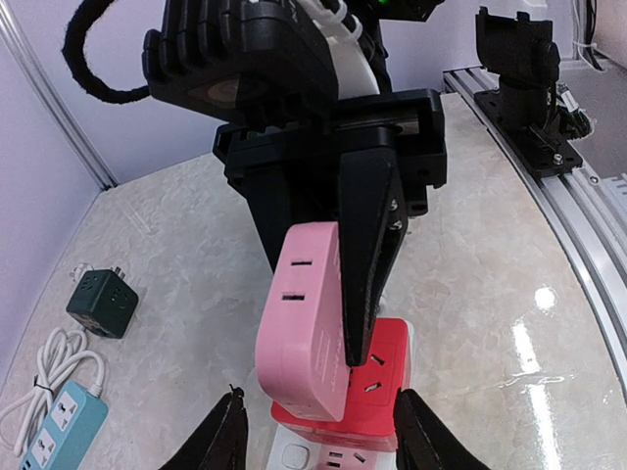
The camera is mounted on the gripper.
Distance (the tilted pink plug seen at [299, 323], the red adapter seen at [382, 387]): 74 millimeters
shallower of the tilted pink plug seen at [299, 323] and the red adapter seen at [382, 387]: the tilted pink plug
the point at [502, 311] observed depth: 233 millimeters
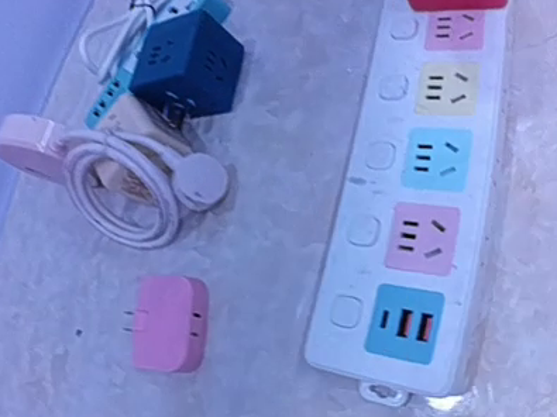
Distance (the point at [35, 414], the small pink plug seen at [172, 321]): 204 millimeters
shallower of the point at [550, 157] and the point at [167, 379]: the point at [550, 157]
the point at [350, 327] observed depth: 237 millimeters
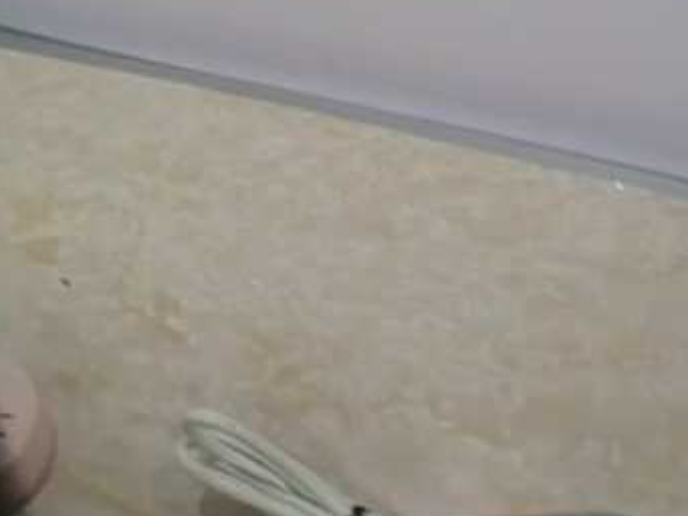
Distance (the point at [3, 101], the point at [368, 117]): 302 millimeters
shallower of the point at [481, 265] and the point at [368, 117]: the point at [481, 265]
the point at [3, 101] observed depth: 808 millimeters
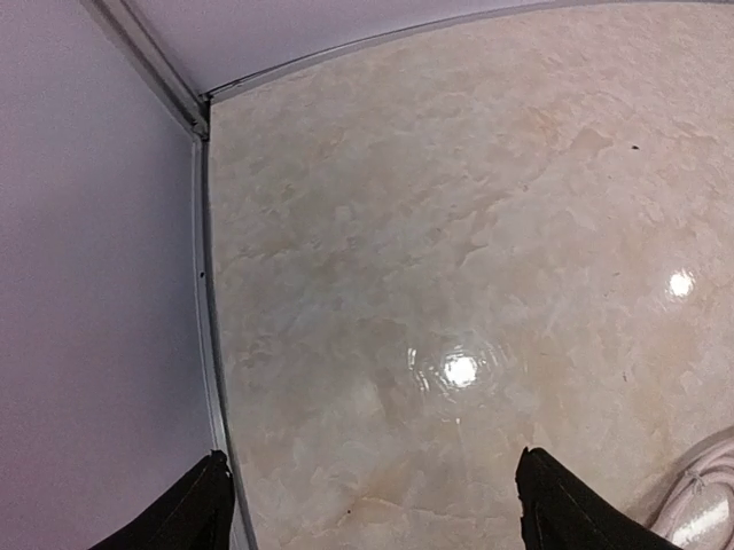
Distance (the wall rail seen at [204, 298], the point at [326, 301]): 127 millimeters
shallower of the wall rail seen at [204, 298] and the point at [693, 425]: the point at [693, 425]
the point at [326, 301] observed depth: 289 millimeters
